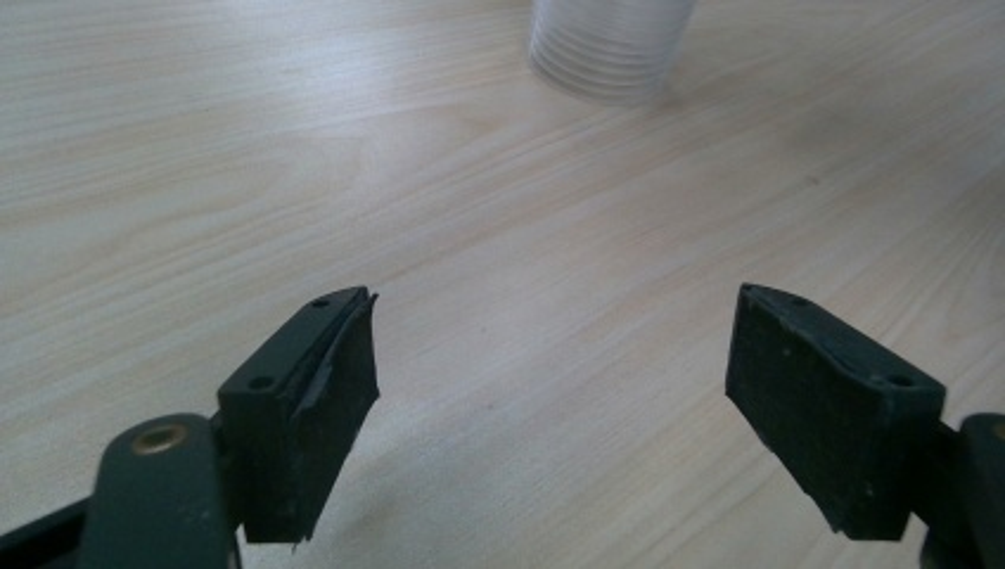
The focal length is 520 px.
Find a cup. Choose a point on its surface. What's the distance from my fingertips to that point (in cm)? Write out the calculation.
Where the fingertips would meet: pixel (549, 314), depth ≈ 11.2 cm
Cup: pixel (605, 41), depth ≈ 21.3 cm
Forward = object depth − fingertip depth = 21.3 − 11.2 = 10.1 cm
Right of the fingertips ≈ 3.3 cm
Down from the fingertips ≈ -10.8 cm
Straight-line distance = √(forward² + right² + down²) = √(10.1² + 3.3² + (-10.8)²) = 15.2 cm
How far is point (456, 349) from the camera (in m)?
0.151
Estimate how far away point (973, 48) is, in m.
0.353
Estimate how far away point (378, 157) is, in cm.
19.1
